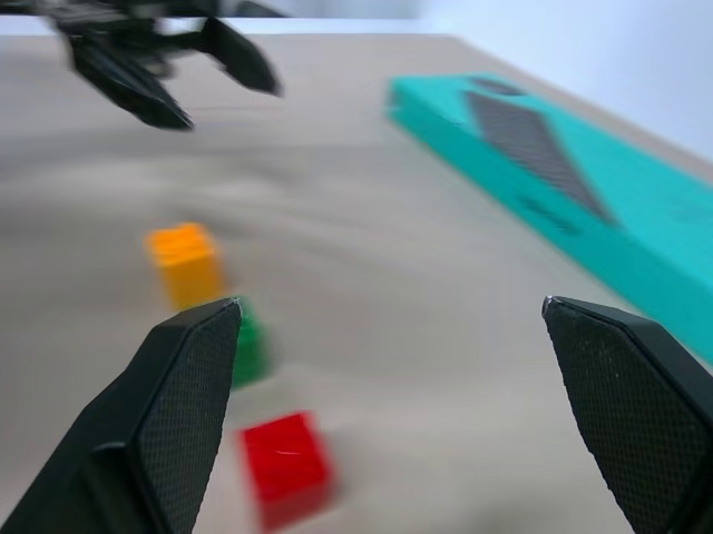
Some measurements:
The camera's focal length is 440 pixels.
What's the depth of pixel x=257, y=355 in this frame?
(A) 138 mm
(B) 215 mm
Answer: B
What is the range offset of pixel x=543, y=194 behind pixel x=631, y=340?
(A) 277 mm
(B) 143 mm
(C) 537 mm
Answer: A
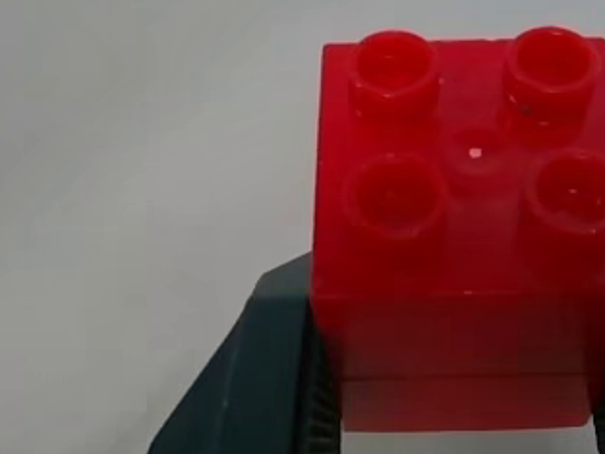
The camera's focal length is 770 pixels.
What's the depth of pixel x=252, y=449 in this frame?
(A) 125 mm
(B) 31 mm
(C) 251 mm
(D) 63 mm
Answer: D
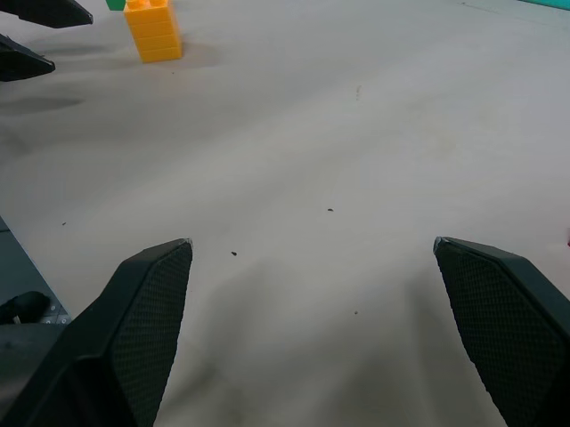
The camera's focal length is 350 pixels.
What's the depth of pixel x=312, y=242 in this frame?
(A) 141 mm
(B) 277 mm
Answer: A
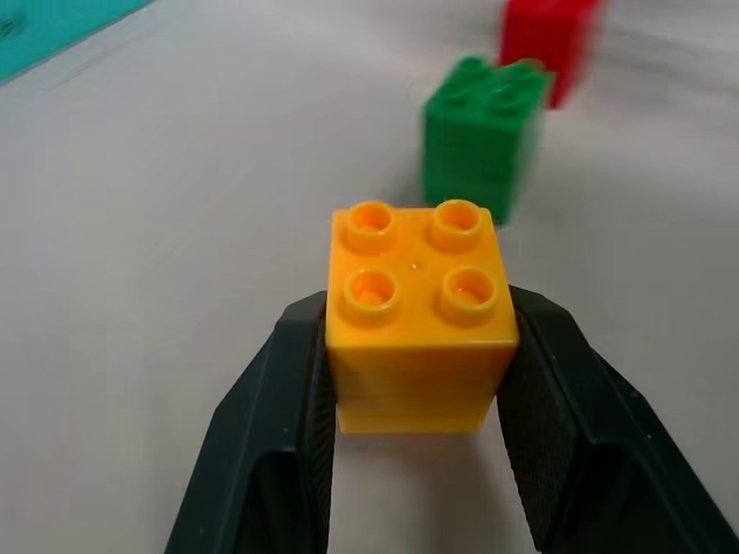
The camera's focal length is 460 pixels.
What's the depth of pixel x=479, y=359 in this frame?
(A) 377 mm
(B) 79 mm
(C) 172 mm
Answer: B
